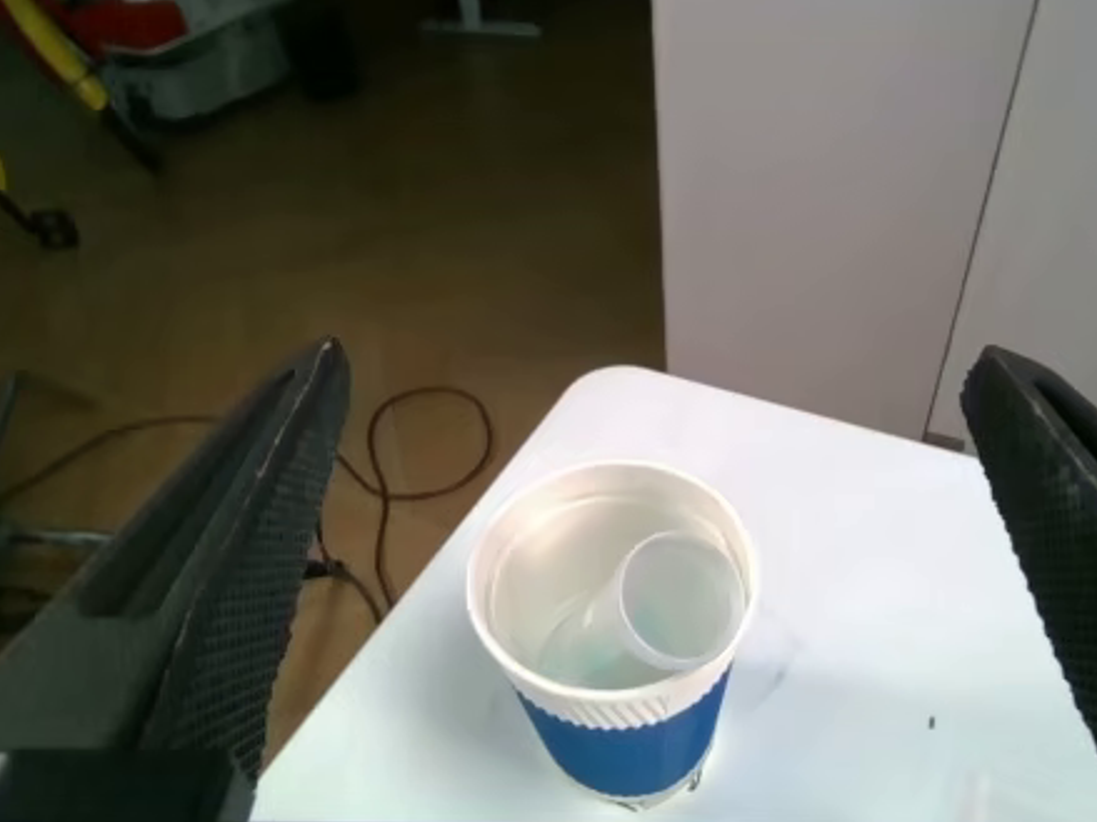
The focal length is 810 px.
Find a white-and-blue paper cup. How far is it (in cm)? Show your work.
Position in the image: (625, 738)
Opposite edges: (469, 579), (731, 663)
Apparent span = √((731 - 469)² + (663 - 579)²) = 275 px
Real span ≈ 7.1 cm
Distance from the camera = focal length × real span / apparent span = 810 × 7.1 / 275 = 20.9 cm
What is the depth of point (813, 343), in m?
1.135
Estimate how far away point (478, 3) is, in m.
3.225
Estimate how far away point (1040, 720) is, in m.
0.262
